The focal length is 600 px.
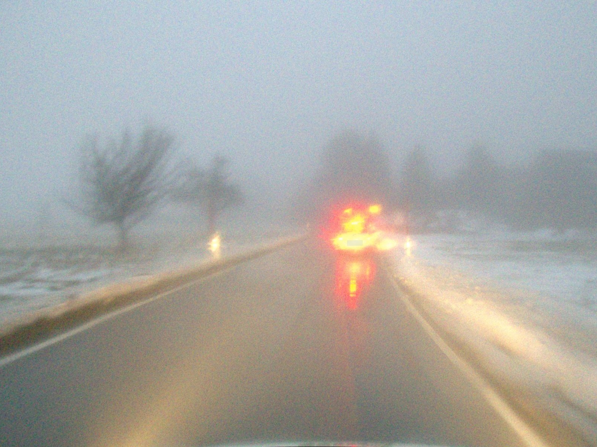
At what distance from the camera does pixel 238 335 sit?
805 centimetres

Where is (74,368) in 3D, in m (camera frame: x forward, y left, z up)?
(6.23, 2.29, -1.42)

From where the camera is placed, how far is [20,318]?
27.4 ft

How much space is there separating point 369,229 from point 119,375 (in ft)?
69.8

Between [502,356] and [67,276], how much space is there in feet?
47.5

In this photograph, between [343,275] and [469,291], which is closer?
[469,291]

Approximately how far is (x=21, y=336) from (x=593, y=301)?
1026cm

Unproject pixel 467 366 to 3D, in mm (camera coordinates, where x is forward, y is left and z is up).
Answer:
(6565, -1857, -1498)

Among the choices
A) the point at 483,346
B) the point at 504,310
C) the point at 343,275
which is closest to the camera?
the point at 483,346

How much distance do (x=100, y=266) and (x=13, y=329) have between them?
1438 centimetres

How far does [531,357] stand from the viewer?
7.24 m

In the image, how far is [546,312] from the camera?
31.4ft

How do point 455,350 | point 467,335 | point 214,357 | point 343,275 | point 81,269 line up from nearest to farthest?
point 214,357 → point 455,350 → point 467,335 → point 81,269 → point 343,275

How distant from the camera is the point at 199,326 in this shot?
28.4ft

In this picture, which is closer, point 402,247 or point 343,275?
point 402,247

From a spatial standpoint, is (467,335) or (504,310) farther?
(504,310)

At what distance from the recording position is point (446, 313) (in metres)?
10.6

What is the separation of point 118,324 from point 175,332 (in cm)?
108

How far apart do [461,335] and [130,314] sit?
16.8 feet

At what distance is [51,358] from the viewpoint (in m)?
6.63

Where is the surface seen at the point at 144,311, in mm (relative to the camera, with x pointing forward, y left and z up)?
(10018, 2528, -1380)

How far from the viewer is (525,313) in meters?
9.36

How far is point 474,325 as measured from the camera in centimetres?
930
